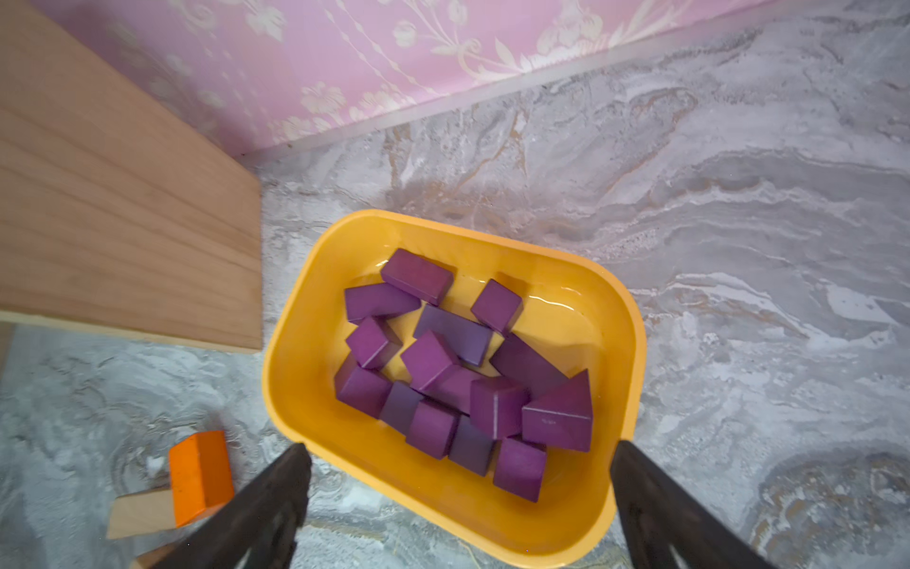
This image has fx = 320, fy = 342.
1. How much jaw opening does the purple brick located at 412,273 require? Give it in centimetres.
Roughly 3 centimetres.
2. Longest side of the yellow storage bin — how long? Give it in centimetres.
I make the yellow storage bin about 25 centimetres.
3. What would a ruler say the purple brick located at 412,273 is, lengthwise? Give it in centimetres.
6 centimetres.
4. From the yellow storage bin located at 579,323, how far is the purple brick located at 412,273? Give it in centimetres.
Roughly 14 centimetres.
